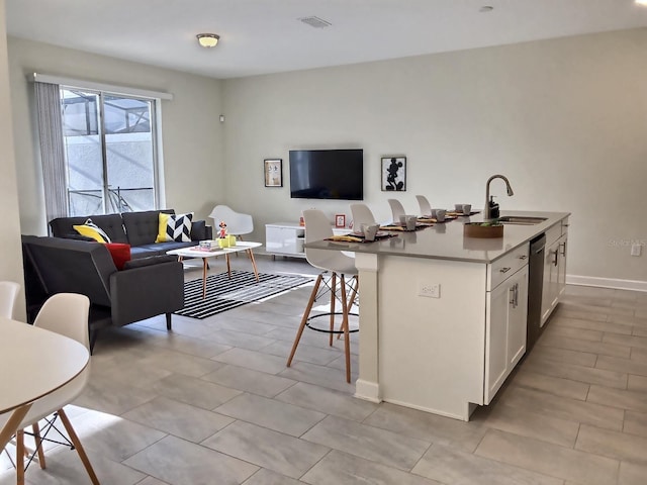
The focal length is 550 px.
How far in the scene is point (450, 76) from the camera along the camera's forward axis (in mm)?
6578

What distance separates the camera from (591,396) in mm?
3213

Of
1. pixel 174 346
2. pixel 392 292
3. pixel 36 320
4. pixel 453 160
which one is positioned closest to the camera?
pixel 36 320

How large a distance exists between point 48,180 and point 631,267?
6395 millimetres

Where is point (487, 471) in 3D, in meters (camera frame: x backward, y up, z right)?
(-2.45, -1.01, 0.73)

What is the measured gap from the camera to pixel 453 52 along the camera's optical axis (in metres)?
6.52

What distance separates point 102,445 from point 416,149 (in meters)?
5.23

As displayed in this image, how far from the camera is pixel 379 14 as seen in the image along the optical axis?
5.01m

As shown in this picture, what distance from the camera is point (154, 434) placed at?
2.84 metres

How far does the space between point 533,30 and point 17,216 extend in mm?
4998

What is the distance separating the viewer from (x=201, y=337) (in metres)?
4.43

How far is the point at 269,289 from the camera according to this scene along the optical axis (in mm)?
6086

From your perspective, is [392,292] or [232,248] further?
[232,248]

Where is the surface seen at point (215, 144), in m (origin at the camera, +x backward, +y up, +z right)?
(-8.51, 1.50, -1.65)

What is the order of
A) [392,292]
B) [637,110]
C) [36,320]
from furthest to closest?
[637,110] > [392,292] > [36,320]

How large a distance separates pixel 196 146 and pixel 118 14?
128 inches

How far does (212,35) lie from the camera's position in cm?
572

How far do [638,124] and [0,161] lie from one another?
18.9 feet

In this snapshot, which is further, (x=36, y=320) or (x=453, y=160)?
(x=453, y=160)

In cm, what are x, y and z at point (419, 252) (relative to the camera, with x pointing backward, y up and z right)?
(-295, -5, 51)

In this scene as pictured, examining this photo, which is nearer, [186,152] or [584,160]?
[584,160]

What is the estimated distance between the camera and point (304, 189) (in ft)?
25.8

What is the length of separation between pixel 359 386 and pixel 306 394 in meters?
0.32
